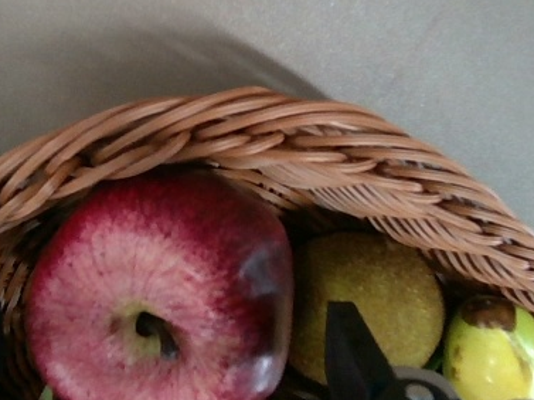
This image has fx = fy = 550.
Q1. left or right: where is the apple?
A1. left

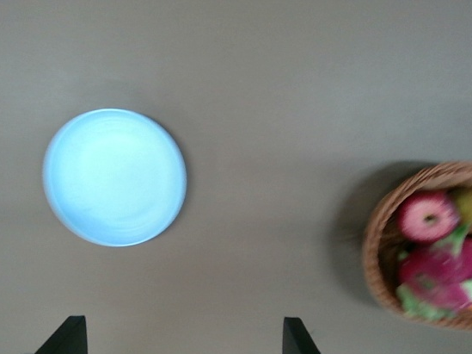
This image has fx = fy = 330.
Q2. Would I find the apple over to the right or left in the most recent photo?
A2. right

